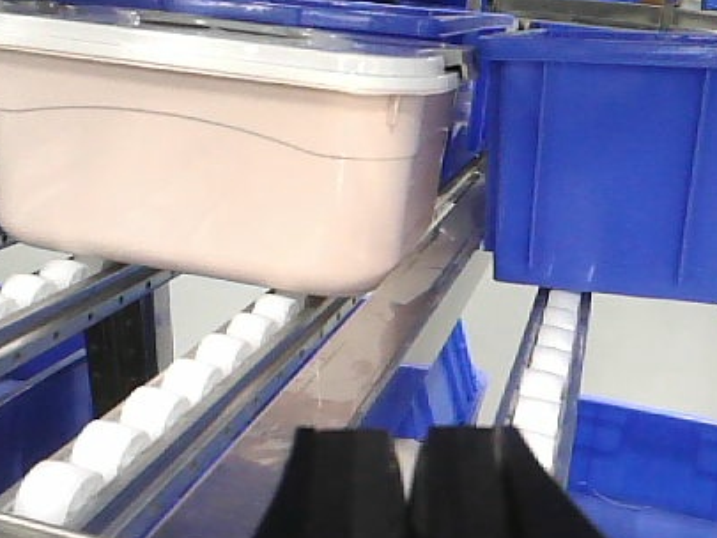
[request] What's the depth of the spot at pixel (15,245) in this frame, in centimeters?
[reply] 64.3 centimeters.
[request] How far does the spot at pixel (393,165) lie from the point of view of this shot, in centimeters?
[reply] 50.7 centimeters.
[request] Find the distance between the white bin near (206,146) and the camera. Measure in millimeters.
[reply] 512 millimeters.
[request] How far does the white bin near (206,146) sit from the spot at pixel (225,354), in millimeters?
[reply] 128 millimeters.
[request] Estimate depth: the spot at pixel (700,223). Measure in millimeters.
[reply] 561 millimeters.
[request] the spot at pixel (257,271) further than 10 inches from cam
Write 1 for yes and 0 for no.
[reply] 1
